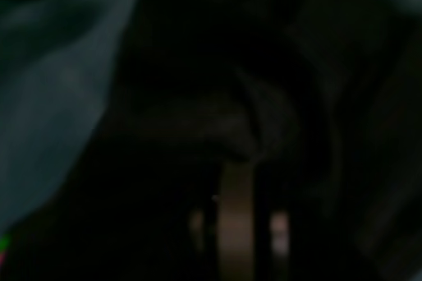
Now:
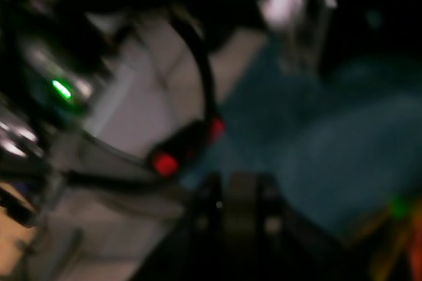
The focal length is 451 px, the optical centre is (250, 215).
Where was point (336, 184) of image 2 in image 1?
[35, 181]
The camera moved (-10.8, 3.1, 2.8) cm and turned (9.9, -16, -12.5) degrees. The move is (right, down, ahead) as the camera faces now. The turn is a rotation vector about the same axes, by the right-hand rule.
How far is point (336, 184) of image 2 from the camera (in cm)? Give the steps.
Match in image 1: (35, 181)
Lens distortion: small
Corrected for the turn = (35, 181) rotated by (-9.9, 16, 12.5) degrees = (178, 230)
Disparity in x = 178 - 336 = -158 px
Pixels from centre = 178 - 250 = -72 px
Depth = (focal length × move right - pixels from centre × move ahead) / disparity = (451 × (-10.8) - (-72) × 2.8) / (-158) = (-4870.8 - (-201.6)) / (-158) = -4669.2 / (-158) = 29.6 cm
